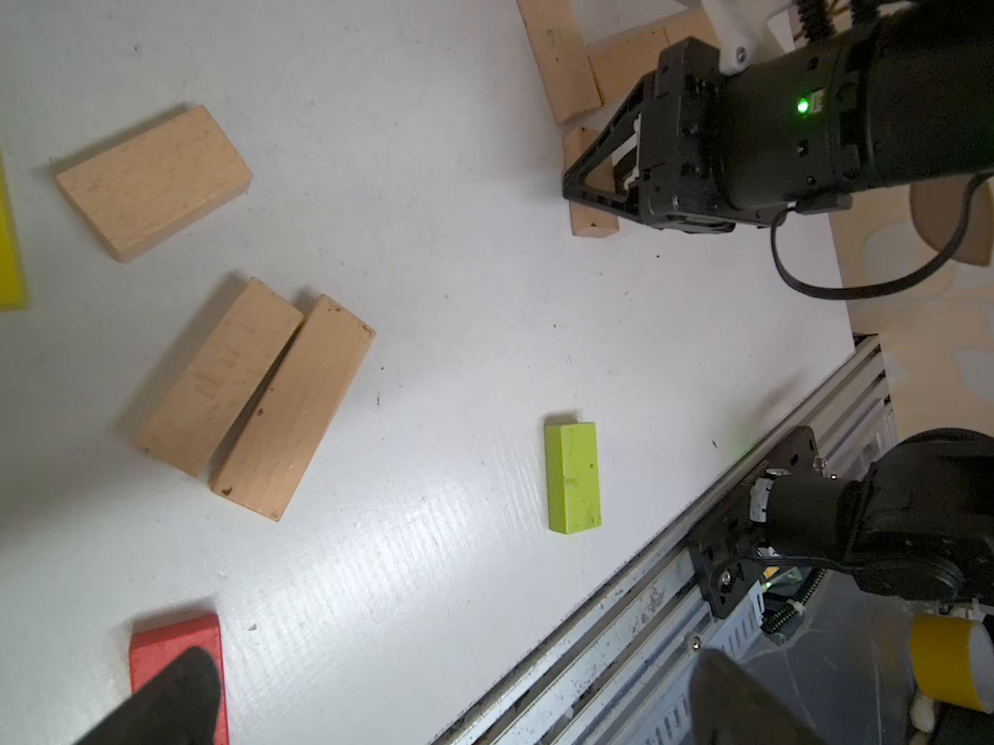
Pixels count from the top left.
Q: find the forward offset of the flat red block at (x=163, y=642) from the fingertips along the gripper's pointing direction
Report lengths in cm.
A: 5.4 centimetres
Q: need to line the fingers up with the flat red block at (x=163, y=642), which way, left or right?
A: Left
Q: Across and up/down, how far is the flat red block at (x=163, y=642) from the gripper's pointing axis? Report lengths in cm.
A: 10.4 centimetres to the left, 6.1 centimetres down
